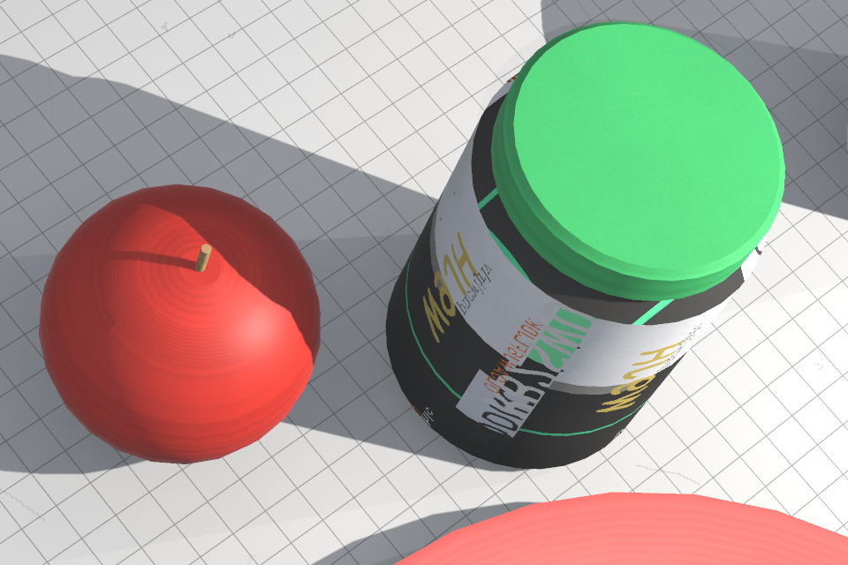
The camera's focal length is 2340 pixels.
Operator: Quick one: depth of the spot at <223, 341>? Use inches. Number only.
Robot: 22.2
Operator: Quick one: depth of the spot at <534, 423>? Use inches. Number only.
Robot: 23.8
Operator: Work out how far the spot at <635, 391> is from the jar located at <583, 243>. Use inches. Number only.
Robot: 2.9
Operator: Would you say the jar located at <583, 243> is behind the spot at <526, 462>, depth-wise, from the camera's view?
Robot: No
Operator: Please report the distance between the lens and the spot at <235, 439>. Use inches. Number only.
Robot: 22.8
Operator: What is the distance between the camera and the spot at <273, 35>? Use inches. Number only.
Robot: 26.7
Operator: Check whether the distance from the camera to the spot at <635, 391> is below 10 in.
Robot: No
